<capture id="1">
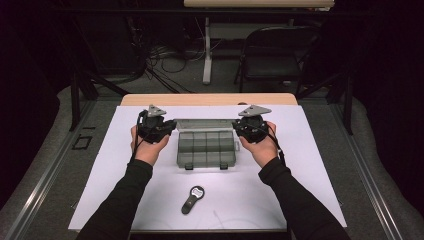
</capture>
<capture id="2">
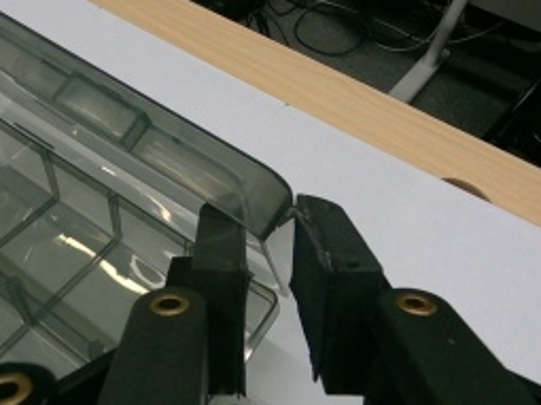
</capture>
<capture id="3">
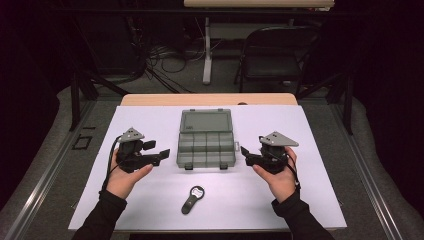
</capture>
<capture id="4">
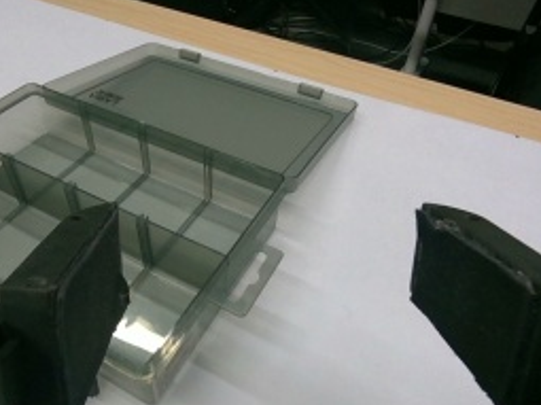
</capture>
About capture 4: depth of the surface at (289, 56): 48.5 cm
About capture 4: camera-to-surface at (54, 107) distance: 30.9 cm
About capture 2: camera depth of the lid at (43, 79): 10.1 cm
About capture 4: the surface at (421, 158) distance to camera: 34.0 cm
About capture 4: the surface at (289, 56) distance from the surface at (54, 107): 25.9 cm
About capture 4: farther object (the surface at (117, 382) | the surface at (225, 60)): the surface at (225, 60)
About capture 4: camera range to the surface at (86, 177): 29.9 cm
